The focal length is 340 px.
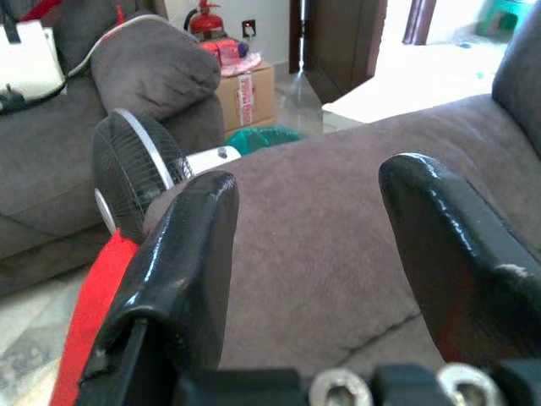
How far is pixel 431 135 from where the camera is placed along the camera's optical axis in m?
0.49

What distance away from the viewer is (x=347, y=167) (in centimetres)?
42.3

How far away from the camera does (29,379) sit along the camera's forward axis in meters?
0.79

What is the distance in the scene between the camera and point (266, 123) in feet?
3.85

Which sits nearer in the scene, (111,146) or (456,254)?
(456,254)

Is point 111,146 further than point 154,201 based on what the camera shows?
Yes

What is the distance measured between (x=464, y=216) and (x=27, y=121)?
3.174 feet

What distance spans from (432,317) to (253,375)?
0.05 m

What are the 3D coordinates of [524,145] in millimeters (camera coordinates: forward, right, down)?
(504, 373, -77)

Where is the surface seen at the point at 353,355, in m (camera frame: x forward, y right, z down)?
(0.373, 0.090, 0.171)

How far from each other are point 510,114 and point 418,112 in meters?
0.14

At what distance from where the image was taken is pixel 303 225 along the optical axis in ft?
1.21

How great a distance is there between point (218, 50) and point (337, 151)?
0.73 meters

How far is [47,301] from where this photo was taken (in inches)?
36.82

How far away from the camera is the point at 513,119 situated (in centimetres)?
53.4

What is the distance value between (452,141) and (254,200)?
30.9 cm

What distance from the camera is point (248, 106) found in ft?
3.61

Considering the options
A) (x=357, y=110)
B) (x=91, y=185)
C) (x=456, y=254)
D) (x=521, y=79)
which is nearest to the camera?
(x=456, y=254)

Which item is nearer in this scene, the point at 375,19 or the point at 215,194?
the point at 215,194

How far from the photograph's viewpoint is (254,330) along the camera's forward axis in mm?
325

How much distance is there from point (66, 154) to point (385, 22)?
3.235ft

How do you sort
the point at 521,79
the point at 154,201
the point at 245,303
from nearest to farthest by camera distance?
the point at 245,303, the point at 154,201, the point at 521,79

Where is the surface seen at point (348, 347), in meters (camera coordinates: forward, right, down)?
(0.362, 0.082, 0.157)
